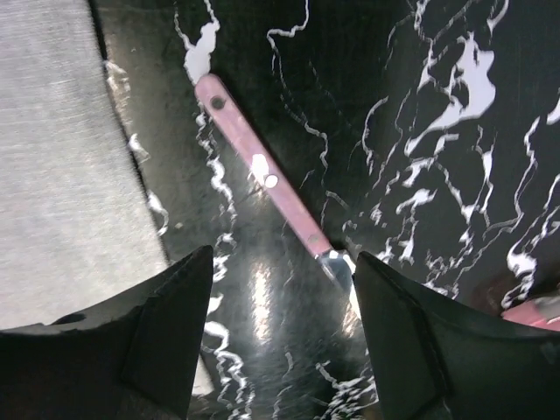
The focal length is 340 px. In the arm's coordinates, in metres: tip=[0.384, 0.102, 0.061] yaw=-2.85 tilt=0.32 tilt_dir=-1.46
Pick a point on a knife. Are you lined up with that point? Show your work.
Knife: at (337, 262)
Spot straight below the gripper: (275, 207)
Offset right in the image ≈ 0.038 m
Offset up in the image ≈ -0.047 m
Image right, in the arm's axes = (cos(yaw), sin(yaw)) = (cos(-2.85), sin(-2.85)) = (-0.958, -0.287)
Image up, in the arm's axes = (-sin(yaw), cos(yaw)) = (0.287, -0.958)
Move = offset right × image right + offset up × image up = 0.038 × (-0.958, -0.287) + (-0.047) × (0.287, -0.958) = (-0.050, 0.034) m
Goal = tip + move = (0.384, 0.102) + (-0.050, 0.034) = (0.334, 0.136) m
Length of the move = √((-0.050)² + 0.034²) = 0.060 m
Lined up (within 0.02 m)? 0.060 ≥ 0.02, so no
